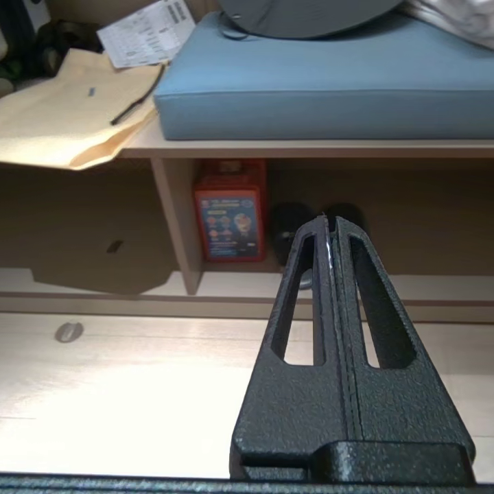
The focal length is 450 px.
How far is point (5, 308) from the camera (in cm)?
100.9
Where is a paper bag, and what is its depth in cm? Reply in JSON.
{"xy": [44, 127], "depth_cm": 75.7}
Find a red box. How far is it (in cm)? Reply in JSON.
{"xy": [230, 184], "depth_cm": 91.7}
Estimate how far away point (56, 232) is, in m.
1.111
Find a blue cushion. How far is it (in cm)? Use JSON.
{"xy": [391, 81], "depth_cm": 67.6}
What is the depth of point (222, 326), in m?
0.976
